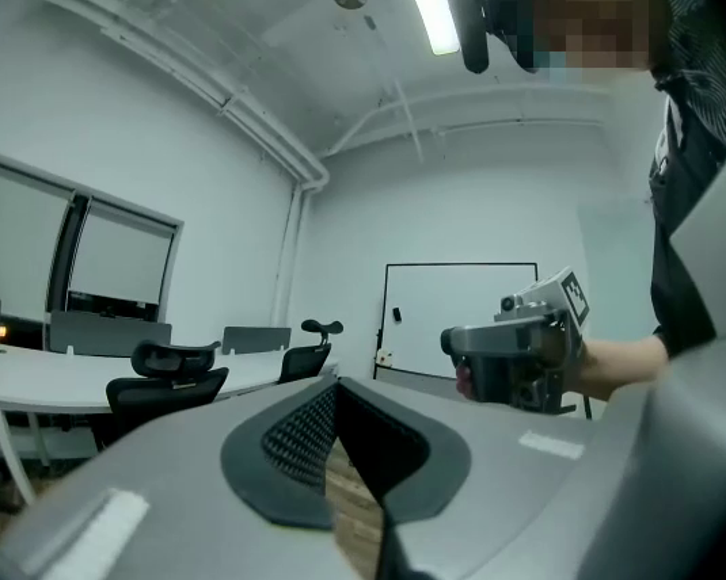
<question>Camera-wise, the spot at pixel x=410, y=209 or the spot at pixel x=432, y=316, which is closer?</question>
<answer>spot at pixel x=432, y=316</answer>
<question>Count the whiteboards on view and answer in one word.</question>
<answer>One</answer>
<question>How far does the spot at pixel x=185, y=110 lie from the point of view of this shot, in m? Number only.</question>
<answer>0.94</answer>
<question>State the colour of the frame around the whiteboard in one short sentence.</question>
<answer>The whiteboard's frame is black.</answer>
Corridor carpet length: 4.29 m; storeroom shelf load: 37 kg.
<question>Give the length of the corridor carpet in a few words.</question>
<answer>4.29 m</answer>
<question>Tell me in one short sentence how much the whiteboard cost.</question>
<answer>I can't tell the whiteboard's price from the photo.</answer>
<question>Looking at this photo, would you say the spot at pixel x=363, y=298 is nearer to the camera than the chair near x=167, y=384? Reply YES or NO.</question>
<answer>NO</answer>
